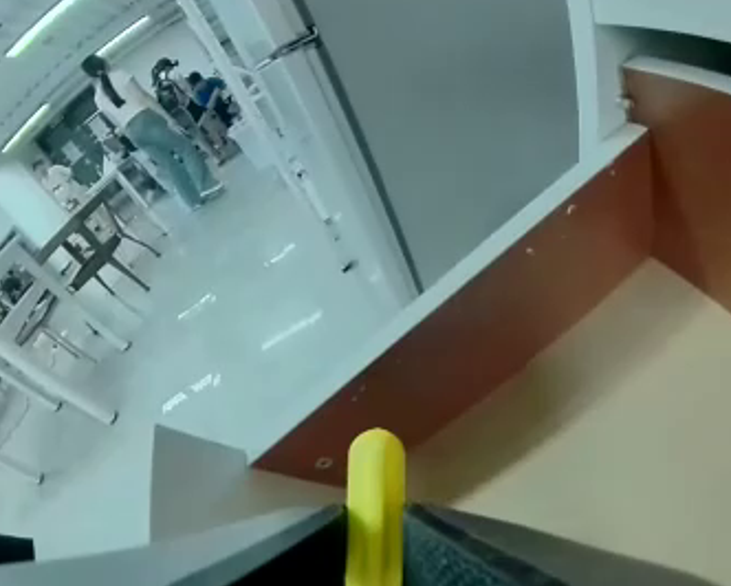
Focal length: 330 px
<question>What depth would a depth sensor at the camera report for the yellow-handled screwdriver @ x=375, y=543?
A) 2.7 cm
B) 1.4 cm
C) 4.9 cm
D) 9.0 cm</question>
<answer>D</answer>
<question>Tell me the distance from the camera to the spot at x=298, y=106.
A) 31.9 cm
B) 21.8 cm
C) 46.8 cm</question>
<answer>C</answer>
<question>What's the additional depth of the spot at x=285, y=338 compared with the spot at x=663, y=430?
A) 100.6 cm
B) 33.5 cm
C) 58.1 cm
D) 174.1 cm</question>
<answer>A</answer>
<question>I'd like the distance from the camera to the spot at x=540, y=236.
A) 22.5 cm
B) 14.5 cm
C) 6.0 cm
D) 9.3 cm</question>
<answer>B</answer>
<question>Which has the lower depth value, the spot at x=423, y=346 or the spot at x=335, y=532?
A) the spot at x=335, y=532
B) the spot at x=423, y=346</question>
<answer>A</answer>
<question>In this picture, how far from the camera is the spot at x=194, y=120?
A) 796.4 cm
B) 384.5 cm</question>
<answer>B</answer>
